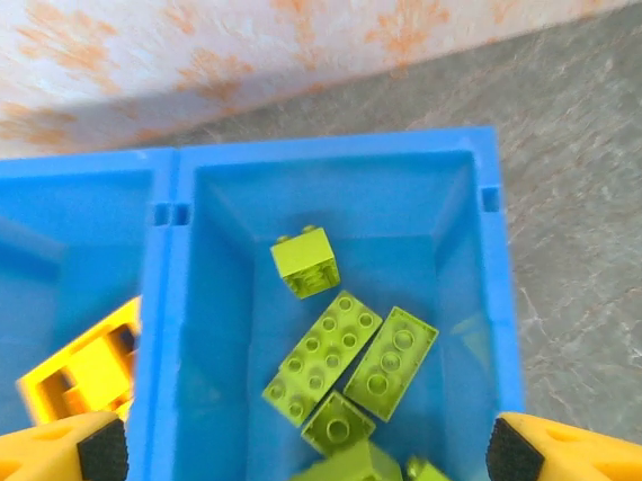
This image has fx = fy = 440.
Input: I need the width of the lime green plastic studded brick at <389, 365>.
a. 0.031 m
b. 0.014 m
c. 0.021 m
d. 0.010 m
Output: a
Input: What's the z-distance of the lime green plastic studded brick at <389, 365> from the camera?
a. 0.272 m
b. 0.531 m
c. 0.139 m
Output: a
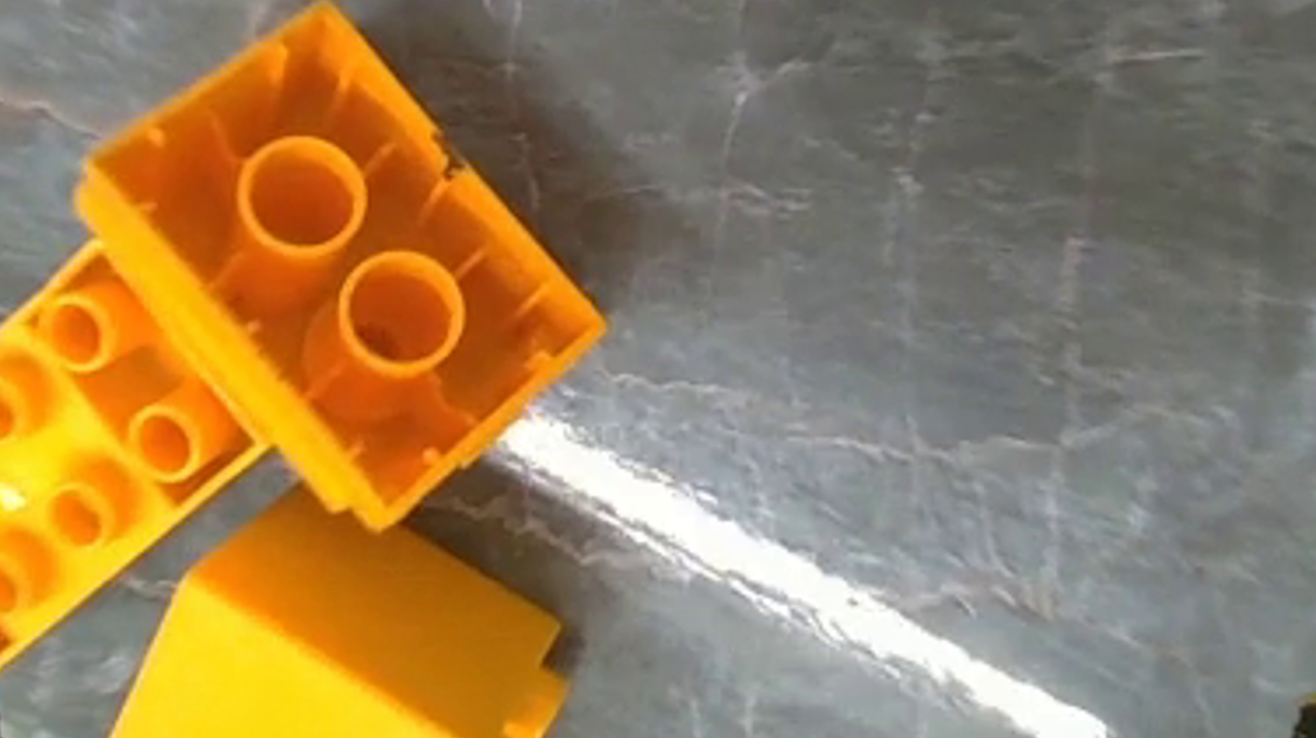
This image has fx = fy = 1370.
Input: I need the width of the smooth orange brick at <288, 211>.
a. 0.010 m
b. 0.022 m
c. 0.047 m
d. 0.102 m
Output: c
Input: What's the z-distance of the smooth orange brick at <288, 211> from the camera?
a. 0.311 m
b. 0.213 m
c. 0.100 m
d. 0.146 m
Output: d
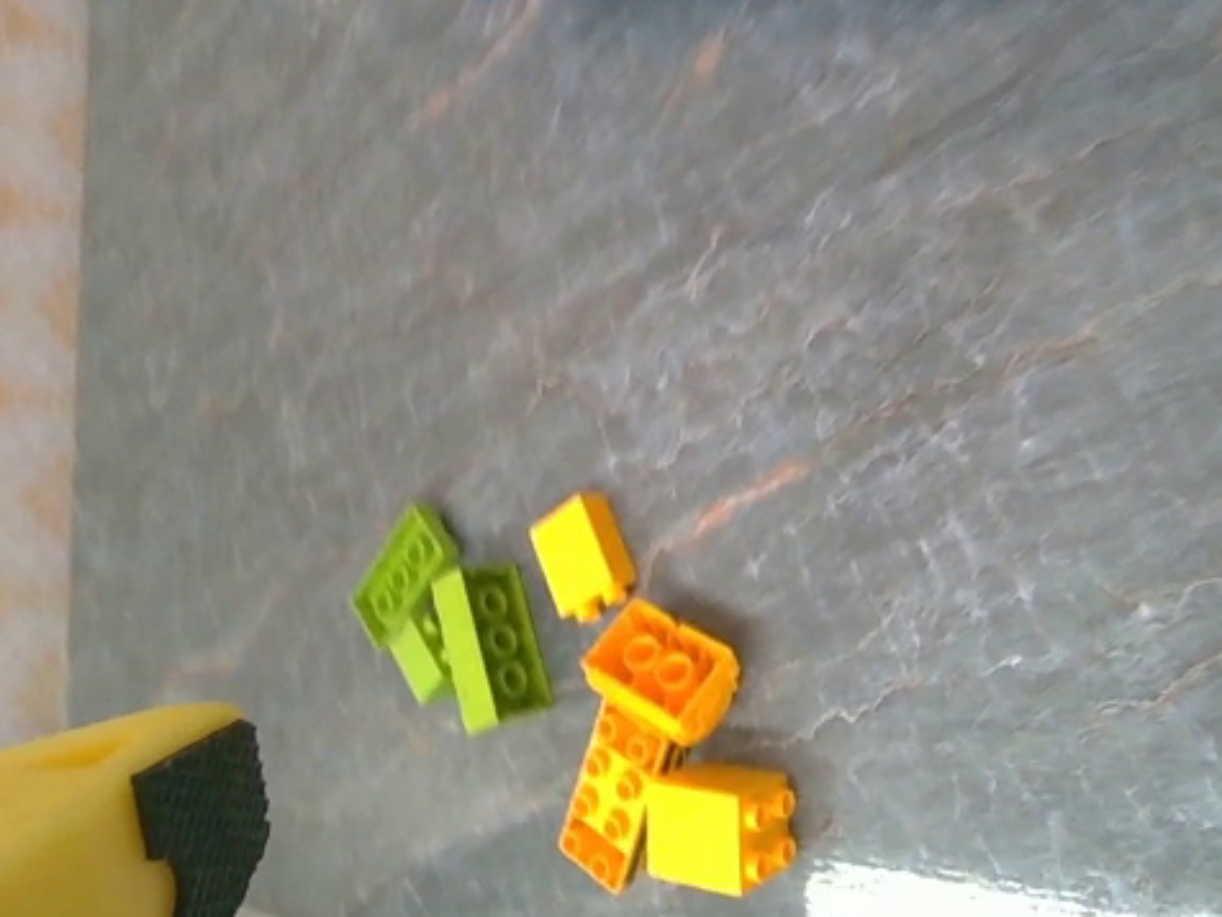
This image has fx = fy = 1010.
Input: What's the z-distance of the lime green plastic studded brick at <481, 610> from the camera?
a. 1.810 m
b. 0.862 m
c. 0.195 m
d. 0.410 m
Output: d
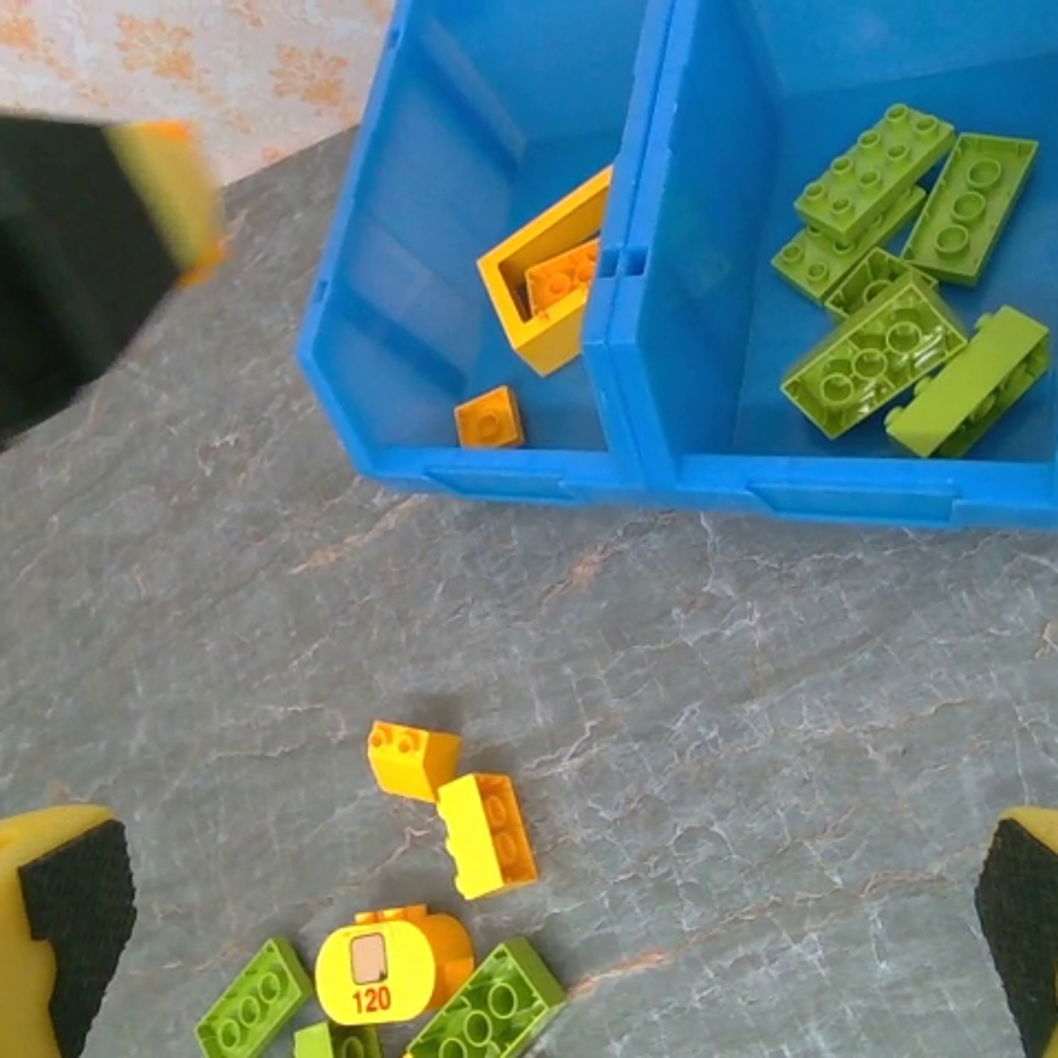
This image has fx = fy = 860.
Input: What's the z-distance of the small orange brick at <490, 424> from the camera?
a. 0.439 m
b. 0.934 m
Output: a
